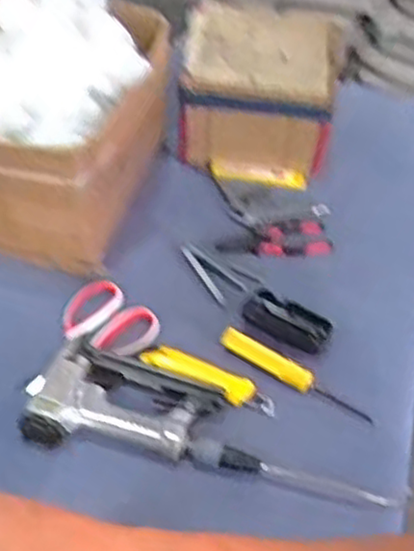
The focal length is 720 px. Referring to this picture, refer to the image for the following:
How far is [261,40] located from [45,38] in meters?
0.305

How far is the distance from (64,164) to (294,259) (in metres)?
0.327

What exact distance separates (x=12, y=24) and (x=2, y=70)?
0.193ft

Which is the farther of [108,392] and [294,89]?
[294,89]

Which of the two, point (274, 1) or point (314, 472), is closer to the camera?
point (314, 472)

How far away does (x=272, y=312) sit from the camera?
89.3 cm

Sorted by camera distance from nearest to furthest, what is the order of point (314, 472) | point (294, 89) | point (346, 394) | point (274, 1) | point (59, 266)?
point (314, 472) < point (346, 394) < point (59, 266) < point (294, 89) < point (274, 1)

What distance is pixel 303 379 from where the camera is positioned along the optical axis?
2.720 ft

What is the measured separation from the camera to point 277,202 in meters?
1.034

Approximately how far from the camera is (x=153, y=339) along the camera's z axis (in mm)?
863

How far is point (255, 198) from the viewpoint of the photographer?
1022 millimetres

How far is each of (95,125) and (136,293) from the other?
200 millimetres

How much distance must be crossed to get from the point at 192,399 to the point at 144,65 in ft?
1.274

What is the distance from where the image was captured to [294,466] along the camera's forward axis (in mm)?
746

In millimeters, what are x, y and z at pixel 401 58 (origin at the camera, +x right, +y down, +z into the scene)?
(482, -534, 1866)

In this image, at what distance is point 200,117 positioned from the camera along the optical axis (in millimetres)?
1068

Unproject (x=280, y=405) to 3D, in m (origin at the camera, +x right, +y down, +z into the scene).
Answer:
(0.085, 0.149, 0.810)

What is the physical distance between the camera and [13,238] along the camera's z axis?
0.886 meters

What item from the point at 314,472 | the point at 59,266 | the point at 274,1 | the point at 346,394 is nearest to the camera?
the point at 314,472

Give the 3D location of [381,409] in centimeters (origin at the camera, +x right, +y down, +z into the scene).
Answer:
(20.1, 15.4, 81.2)

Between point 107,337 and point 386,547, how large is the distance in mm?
587

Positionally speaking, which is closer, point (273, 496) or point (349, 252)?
point (273, 496)

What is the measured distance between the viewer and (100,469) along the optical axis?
0.772m
